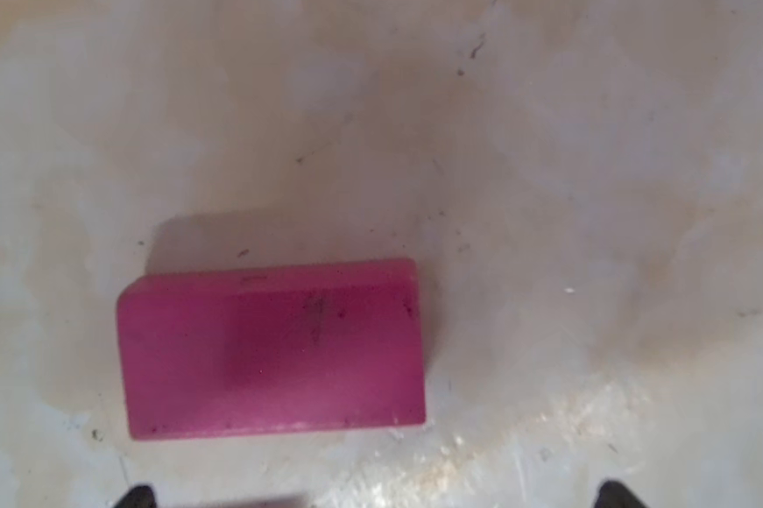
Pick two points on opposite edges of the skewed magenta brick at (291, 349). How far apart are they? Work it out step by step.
Physical size ≈ 6.0 cm
Edge pixels: (121, 360), (421, 341)
Size in the image = √((421 - 121)² + (360 - 341)²) = 301 px
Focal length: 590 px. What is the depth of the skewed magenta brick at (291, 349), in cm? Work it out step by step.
Depth = focal length × physical size / size in the image = 590 × 6.0 / 301 = 11.8 cm
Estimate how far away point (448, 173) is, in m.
0.13
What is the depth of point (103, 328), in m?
0.13
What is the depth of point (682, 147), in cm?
12.7
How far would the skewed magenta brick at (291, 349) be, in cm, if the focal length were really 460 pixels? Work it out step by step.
Depth = focal length × physical size / size in the image = 460 × 6.0 / 301 = 9.2 cm
